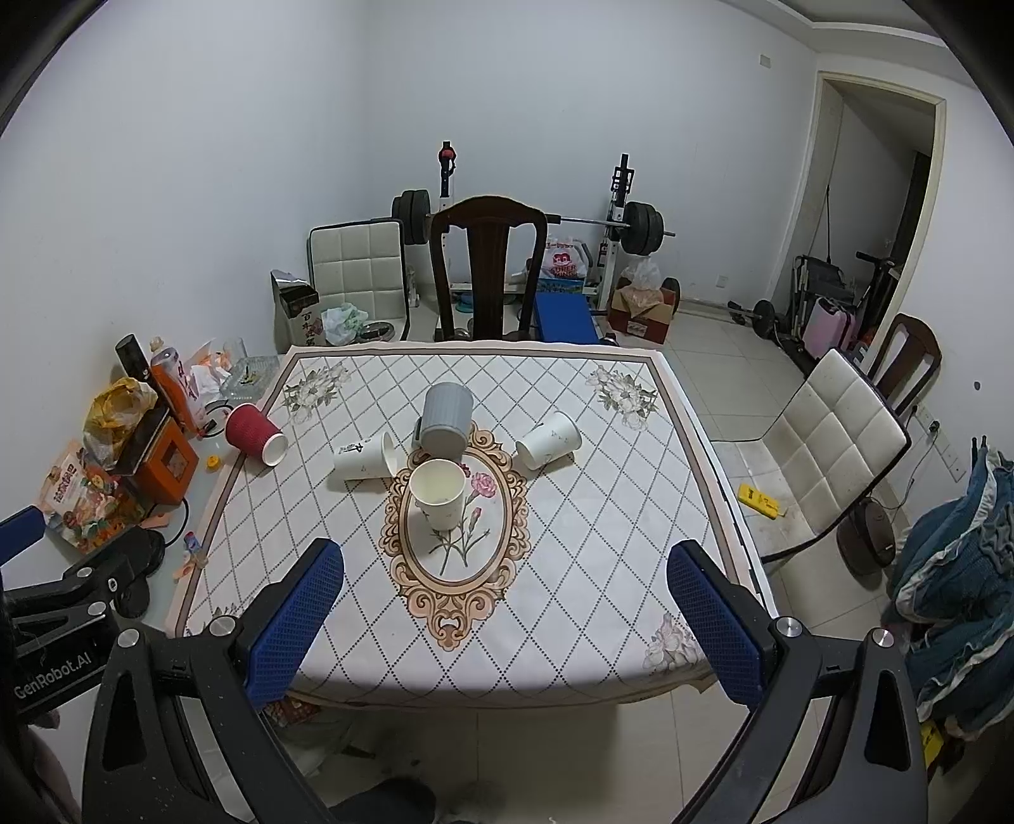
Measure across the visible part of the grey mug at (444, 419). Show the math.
Real size ≈ 8.1 cm
Endpoints: (421, 415), (470, 425)
Size in pixels = √((470 - 421)² + (425 - 415)²) = 50 px
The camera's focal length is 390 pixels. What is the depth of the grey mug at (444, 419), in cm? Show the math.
Depth = focal length · real size / size in pixels = 390 · 8.1 / 50 = 63.2 cm
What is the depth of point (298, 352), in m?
0.867
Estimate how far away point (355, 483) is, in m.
0.607
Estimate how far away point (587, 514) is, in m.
0.586
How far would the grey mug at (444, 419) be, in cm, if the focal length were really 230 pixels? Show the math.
Depth = focal length · real size / size in pixels = 230 · 8.1 / 50 = 37.3 cm
